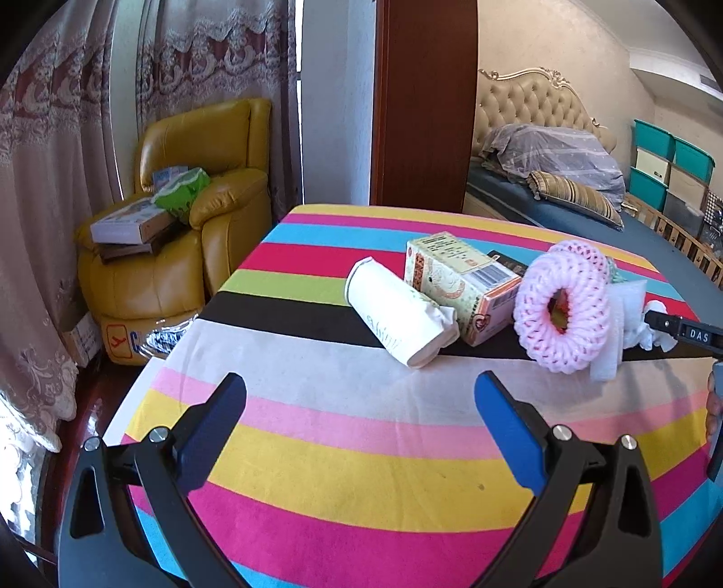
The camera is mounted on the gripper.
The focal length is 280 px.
Give the depth of the spot at [432, 214] relative to the camera. Measure in inches.
17.7
Can you tell me which is farther away, the spot at [261, 206] or the spot at [467, 399]?
spot at [261, 206]
quick check: the spot at [549, 209] or the spot at [144, 411] closer to cam?
spot at [144, 411]
Say the depth of the spot at [567, 139]. Measure in inches.
49.3
